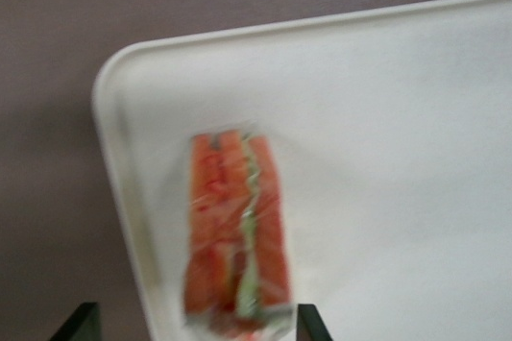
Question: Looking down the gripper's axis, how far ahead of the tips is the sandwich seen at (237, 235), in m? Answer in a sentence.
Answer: The fingertips would come level with the sandwich seen at (237, 235) after a forward move of 0.009 m.

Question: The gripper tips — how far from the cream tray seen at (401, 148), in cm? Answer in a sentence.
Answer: The straight-line distance between the gripper tips and the cream tray seen at (401, 148) is 15.5 cm.

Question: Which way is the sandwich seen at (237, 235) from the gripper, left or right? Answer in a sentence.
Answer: Horizontally, the sandwich seen at (237, 235) is offset from the gripper to the right.

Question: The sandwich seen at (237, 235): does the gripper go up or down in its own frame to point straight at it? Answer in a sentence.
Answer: For pointing at the sandwich seen at (237, 235), the required vertical shift in the end effector's frame is up.

